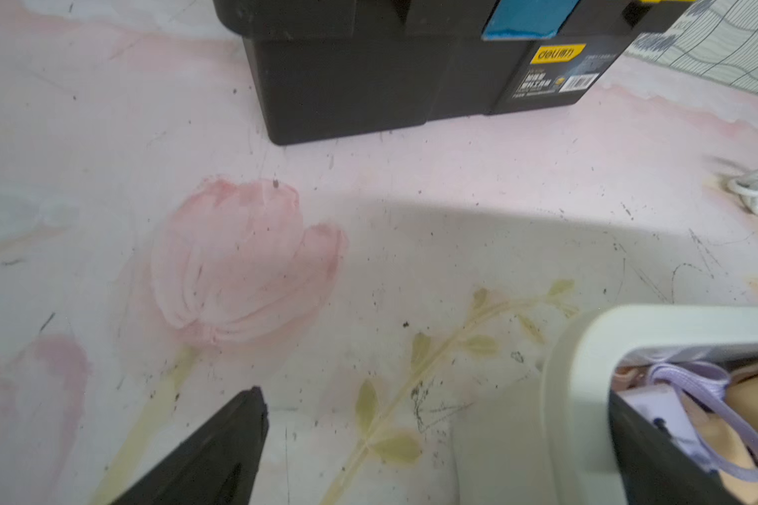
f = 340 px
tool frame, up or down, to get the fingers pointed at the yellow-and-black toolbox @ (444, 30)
up
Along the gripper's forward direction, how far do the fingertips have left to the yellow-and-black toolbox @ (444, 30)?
163 mm
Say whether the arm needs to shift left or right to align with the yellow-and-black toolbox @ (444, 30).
right
